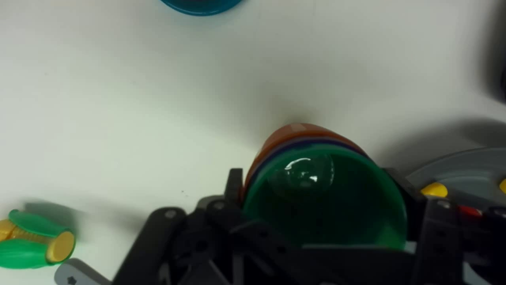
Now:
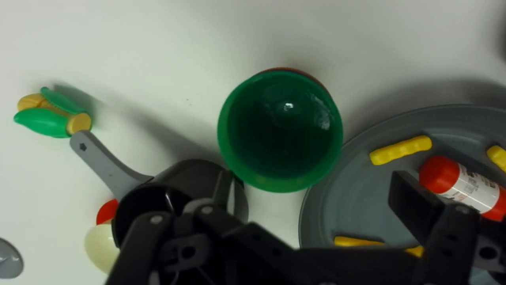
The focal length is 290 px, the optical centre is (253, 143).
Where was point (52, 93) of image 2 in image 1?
[24, 215]
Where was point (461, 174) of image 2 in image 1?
hidden
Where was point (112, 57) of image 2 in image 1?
[91, 163]
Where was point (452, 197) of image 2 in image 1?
hidden
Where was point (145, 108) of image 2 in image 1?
[136, 209]
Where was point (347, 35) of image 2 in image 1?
[338, 99]
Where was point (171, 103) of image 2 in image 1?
[164, 198]
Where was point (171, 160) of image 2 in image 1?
hidden
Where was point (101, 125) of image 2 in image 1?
[85, 238]
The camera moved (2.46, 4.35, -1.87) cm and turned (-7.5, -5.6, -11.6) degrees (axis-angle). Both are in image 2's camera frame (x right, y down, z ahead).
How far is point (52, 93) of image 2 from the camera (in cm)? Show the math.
In image 1: (24, 215)
Lens distortion: small
Without the rotation = (24, 215) rotated by (7.5, 5.6, 11.6) degrees = (64, 132)
Disparity in y = 132 − 93 = 39 px
Pixels from centre = 132 − 143 = -11 px
Depth = (focal length × move down − pixels from centre × move ahead) ÷ disparity = (290 × 4.35 − (-11) × (-1.87)) ÷ 39 = (1261.5 − 20.57) ÷ 39 = 1240.93 ÷ 39 = 31.8 cm
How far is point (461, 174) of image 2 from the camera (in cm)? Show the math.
In image 1: hidden, so can't triangulate
Depth ≈ 24.8 cm
